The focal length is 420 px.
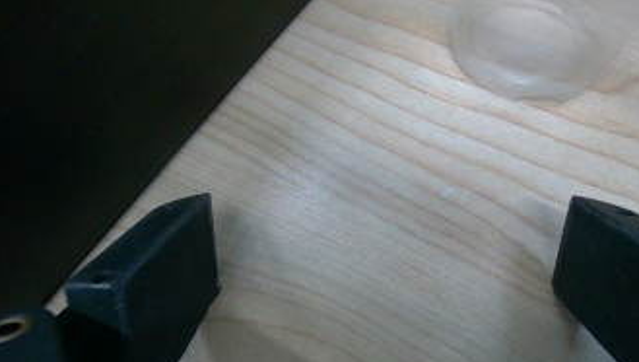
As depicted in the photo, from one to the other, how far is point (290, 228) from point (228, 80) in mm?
49

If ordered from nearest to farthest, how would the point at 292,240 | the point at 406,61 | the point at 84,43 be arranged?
the point at 84,43
the point at 292,240
the point at 406,61

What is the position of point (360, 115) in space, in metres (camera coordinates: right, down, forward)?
(0.012, -0.019, 0.125)

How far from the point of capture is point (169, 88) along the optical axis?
0.11m

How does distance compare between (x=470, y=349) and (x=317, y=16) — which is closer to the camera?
(x=470, y=349)

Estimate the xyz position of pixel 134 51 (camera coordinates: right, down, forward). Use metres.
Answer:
(-0.039, -0.027, 0.093)

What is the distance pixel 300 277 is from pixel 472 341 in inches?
1.67

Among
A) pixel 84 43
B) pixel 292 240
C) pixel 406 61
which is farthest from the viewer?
pixel 406 61

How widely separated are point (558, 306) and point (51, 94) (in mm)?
115

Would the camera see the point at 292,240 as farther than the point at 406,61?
No

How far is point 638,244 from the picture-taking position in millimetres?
64

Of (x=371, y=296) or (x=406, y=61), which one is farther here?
(x=406, y=61)

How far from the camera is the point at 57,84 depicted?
8.0cm

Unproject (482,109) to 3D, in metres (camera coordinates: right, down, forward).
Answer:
(0.048, -0.021, 0.124)

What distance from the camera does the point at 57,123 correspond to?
8.3 centimetres

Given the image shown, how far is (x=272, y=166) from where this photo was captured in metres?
0.12

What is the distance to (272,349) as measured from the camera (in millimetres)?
94

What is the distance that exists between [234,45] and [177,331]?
8.0 cm

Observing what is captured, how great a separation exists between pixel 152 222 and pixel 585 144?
0.372ft

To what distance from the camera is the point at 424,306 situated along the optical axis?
97 mm

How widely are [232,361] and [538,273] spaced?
0.07m

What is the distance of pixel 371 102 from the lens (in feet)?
0.42

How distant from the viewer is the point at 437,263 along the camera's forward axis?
10.1 cm
